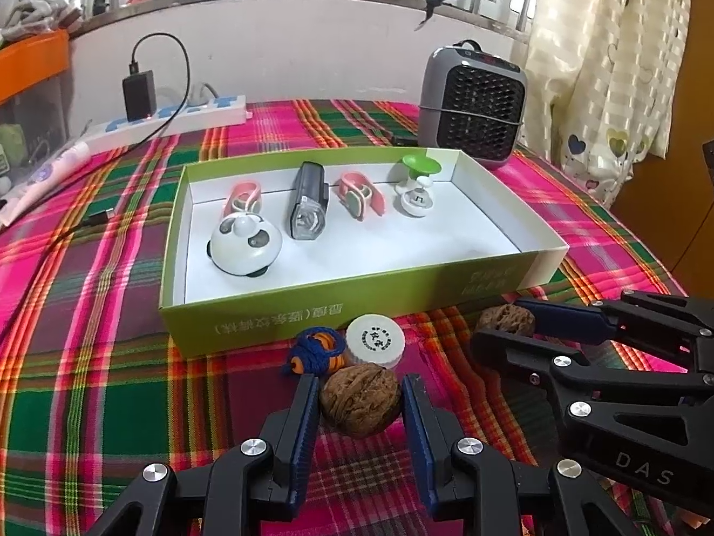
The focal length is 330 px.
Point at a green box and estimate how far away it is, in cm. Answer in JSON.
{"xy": [360, 309], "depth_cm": 15.9}
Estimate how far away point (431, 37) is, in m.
0.49
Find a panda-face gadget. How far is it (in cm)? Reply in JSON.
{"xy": [244, 251], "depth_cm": 17.7}
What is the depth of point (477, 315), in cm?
18.5
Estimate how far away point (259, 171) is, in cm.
23.1
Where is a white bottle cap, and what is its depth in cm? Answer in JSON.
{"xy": [375, 340], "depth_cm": 14.4}
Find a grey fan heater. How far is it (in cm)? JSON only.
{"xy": [474, 107], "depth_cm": 28.1}
